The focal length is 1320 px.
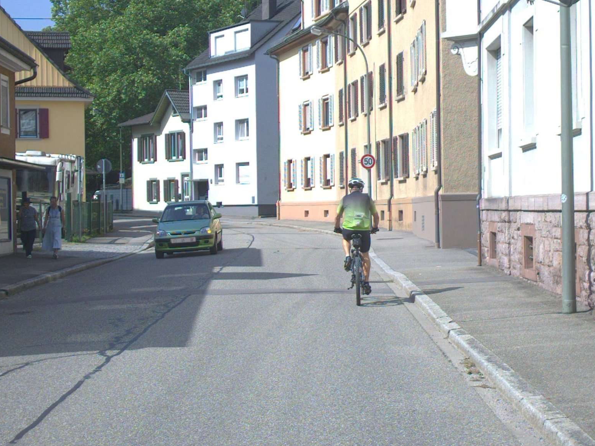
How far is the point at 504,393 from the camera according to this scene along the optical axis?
10255mm

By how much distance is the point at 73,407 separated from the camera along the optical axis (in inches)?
377

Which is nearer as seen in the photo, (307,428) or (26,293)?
(307,428)

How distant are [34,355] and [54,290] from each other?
34.4 ft

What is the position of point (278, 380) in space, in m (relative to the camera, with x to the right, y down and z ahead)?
(-0.16, 1.30, 10.92)

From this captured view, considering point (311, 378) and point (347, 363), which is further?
point (347, 363)

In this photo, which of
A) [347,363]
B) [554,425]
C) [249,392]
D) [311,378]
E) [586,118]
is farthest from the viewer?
[586,118]

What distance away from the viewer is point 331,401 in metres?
9.96

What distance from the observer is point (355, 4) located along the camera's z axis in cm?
5796

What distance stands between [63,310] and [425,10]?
27.7m

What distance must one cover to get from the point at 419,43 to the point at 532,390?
3635cm

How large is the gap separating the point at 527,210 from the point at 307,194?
4961 centimetres

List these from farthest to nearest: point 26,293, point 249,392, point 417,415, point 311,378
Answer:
point 26,293 > point 311,378 > point 249,392 > point 417,415

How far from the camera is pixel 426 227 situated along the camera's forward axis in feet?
142

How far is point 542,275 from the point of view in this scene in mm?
19127

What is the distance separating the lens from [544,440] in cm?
835

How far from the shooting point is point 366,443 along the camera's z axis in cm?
815

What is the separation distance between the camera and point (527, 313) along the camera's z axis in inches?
596

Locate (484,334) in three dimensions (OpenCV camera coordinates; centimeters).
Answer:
(192, 114, 1349)

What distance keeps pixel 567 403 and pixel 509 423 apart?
429 millimetres

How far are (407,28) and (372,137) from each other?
29.3ft

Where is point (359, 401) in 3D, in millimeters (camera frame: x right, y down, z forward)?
(463, 1330, 9903)

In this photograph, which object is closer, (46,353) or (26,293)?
(46,353)
